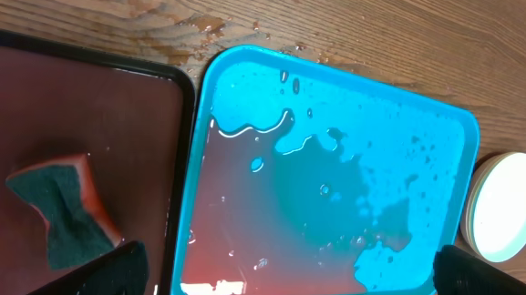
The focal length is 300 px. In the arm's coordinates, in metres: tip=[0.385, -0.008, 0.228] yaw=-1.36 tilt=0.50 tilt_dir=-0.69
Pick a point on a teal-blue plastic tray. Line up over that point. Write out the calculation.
Teal-blue plastic tray: pixel (332, 156)
Spot straight below the gripper: (202, 152)
Error right in the image: about 0.156 m
Error up in the image: about -0.012 m
Image right, in the arm's axes = (cos(yaw), sin(yaw)) = (cos(-1.36), sin(-1.36)) = (0.209, -0.978)
Image up, in the arm's axes = (-sin(yaw), cos(yaw)) = (0.978, 0.209)
Move = error right * image right + error up * image up = 0.156 * (0.209, -0.978) + (-0.012) * (0.978, 0.209) = (0.021, -0.155) m
Target = tip + move = (0.385, -0.008) + (0.021, -0.155) = (0.406, -0.163) m
Length of the move = sqrt(0.021^2 + (-0.155)^2) = 0.156 m
Lined up to begin with (within 0.02 m)? 0.156 >= 0.02, so no
